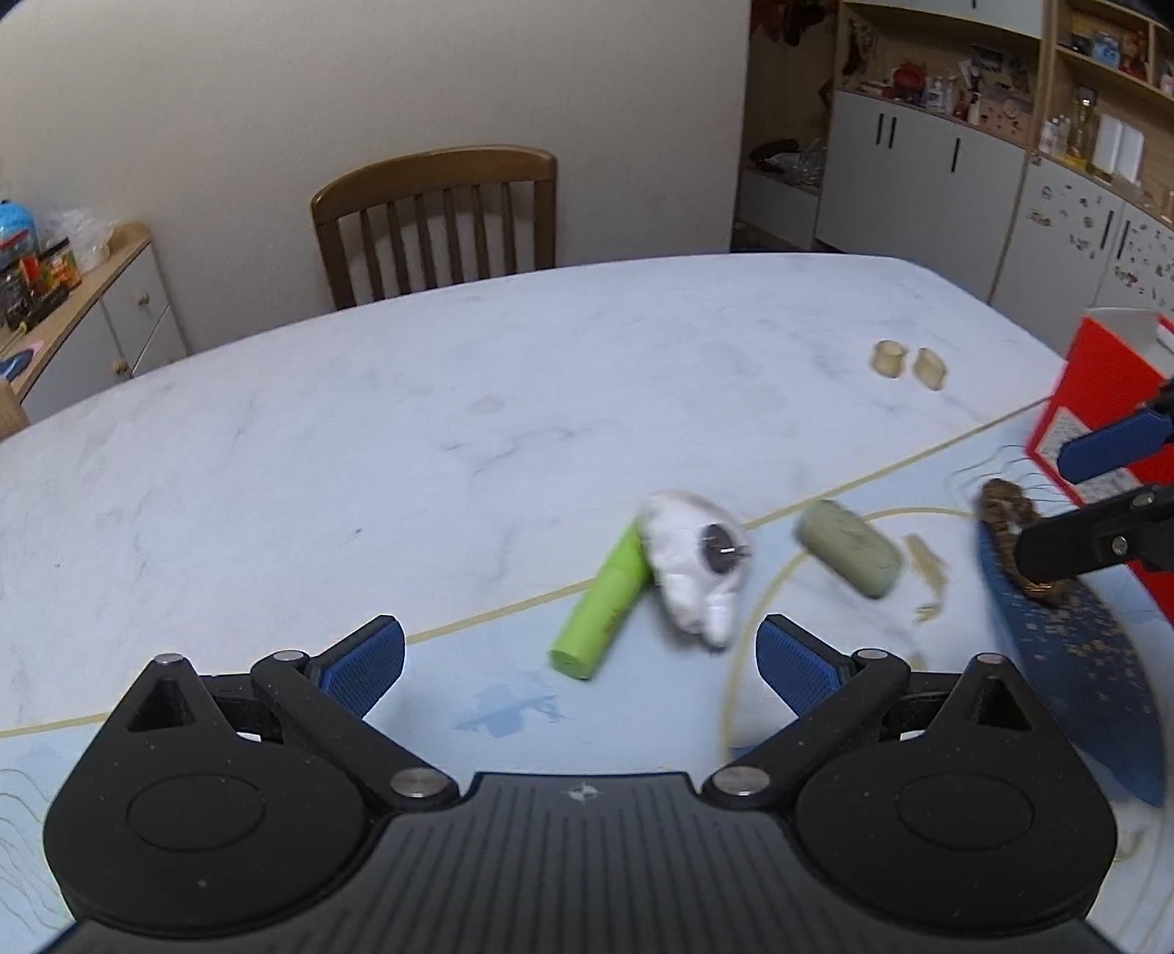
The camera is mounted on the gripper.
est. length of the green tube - 5.6 centimeters
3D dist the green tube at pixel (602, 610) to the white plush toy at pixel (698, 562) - 3.7 centimeters
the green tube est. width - 1.7 centimeters
